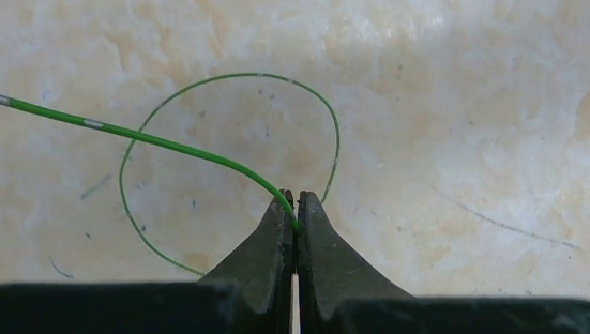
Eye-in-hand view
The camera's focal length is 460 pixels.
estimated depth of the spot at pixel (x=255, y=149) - 10.7in
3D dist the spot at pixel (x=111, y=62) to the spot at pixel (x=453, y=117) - 8.1in
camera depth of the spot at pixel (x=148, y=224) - 11.0in
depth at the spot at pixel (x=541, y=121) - 10.1in
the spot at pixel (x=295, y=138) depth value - 10.6in
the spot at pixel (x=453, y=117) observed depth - 10.3in
